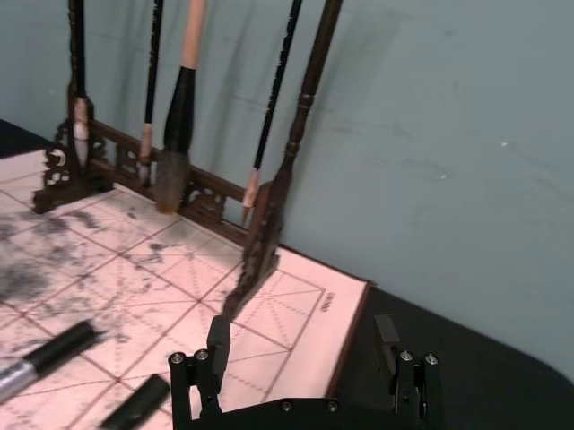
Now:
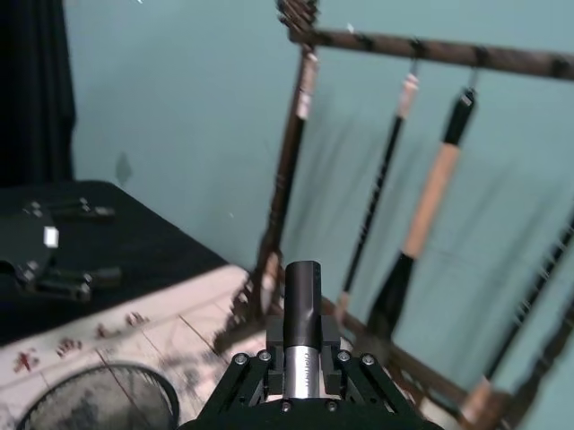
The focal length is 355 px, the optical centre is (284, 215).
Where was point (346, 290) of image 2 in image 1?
[148, 121]
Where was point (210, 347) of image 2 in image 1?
[30, 208]
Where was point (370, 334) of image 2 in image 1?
[166, 151]
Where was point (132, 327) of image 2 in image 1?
out of view
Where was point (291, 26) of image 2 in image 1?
out of view
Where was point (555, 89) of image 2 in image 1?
out of view
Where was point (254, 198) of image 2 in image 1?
hidden
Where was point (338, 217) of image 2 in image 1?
[158, 78]
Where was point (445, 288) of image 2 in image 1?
[253, 134]
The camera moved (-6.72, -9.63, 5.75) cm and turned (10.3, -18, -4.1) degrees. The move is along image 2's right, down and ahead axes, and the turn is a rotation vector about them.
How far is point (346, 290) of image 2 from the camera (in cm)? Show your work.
In image 1: (148, 121)
Lens distortion: small
Corrected for the turn = (148, 121) rotated by (-10.3, 18, 4.1) degrees = (272, 186)
Shift in y = 186 - 290 = -104 px
Pixels from centre = 186 - 215 = -29 px
Depth = (focal length · move down - pixels from centre · move ahead) / shift = (355 · (-9.63) - (-29) · 5.75) / (-104) = (-3418.65 - (-166.75)) / (-104) = -3251.9 / (-104) = 31.3 cm
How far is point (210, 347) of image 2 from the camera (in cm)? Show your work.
In image 1: (30, 208)
Lens distortion: small
Corrected for the turn = (30, 208) rotated by (-10.3, 18, 4.1) degrees = (169, 257)
Shift in y = 257 - 347 = -90 px
Pixels from centre = 257 - 215 = 42 px
Depth = (focal length · move down - pixels from centre · move ahead) / shift = (355 · (-9.63) - 42 · 5.75) / (-90) = (-3418.65 - 241.5) / (-90) = -3660.15 / (-90) = 40.7 cm
